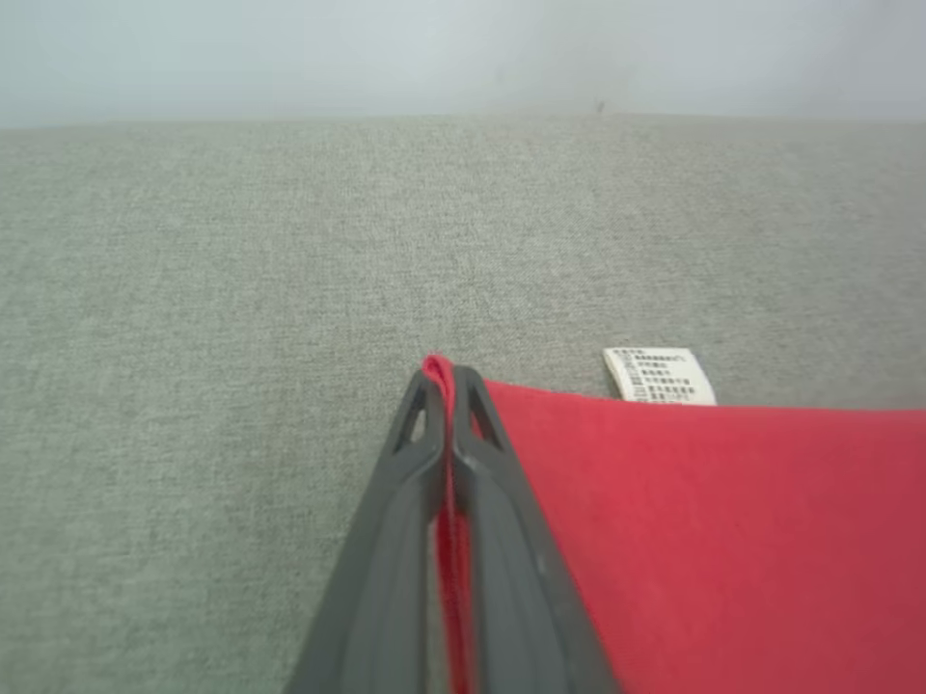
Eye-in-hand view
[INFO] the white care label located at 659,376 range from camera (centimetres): 13.2
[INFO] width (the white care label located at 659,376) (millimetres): 17
